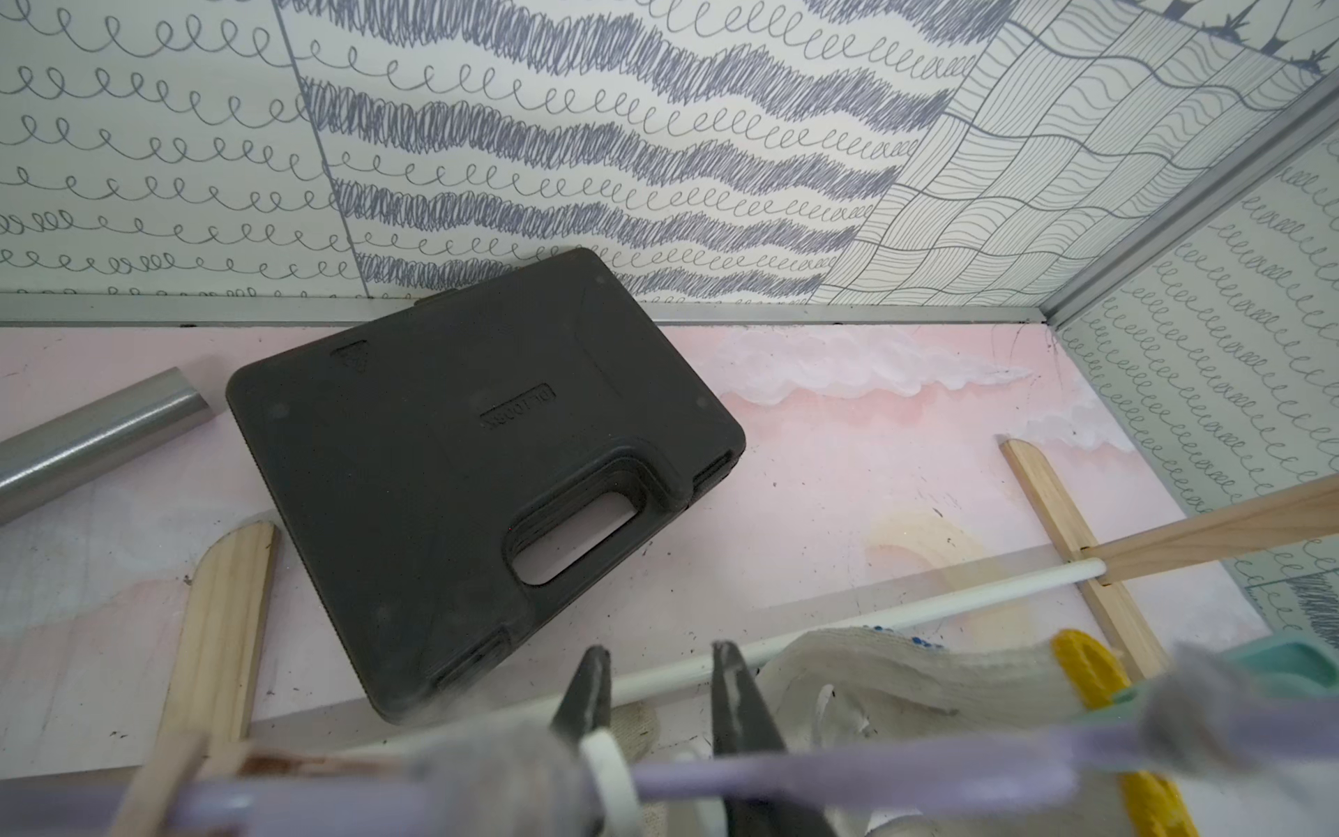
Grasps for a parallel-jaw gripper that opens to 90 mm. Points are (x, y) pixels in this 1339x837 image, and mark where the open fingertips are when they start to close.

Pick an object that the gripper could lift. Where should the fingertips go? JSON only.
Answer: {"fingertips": [[651, 647], [664, 716]]}

